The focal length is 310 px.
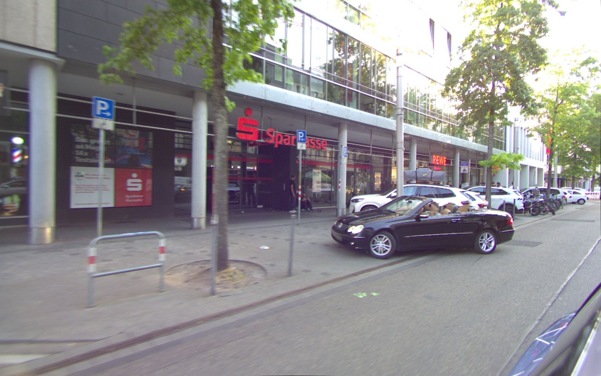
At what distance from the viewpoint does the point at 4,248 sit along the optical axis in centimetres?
626

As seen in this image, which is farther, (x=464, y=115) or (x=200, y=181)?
(x=464, y=115)

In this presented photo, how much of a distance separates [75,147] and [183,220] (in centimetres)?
389

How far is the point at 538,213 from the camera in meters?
18.0

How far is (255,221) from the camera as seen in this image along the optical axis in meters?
11.2

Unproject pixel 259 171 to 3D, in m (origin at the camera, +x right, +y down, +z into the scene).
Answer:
(-2.07, -0.68, 17.27)

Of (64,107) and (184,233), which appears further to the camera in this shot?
(64,107)

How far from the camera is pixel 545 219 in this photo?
15.1 metres

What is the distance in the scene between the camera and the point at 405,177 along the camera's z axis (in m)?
10.4

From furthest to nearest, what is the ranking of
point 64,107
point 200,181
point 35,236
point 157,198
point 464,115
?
point 464,115, point 200,181, point 157,198, point 64,107, point 35,236

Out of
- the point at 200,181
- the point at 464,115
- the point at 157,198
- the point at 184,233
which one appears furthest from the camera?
the point at 464,115

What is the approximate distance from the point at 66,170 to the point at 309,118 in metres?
8.62

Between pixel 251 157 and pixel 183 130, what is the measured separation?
655 centimetres

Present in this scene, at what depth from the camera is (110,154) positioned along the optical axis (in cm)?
1021

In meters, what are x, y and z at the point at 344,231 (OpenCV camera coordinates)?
(1.13, 1.05, 7.27)

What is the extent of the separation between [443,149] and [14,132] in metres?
24.1

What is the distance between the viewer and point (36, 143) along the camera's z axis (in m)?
6.68

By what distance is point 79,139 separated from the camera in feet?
31.4

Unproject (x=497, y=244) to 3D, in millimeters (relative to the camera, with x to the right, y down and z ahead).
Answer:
(4853, 1405, 7499)

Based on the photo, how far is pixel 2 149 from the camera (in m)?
11.8

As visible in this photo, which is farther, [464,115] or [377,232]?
[464,115]

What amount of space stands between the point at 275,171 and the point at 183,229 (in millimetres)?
7854

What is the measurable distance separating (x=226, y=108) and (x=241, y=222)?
19.9 ft
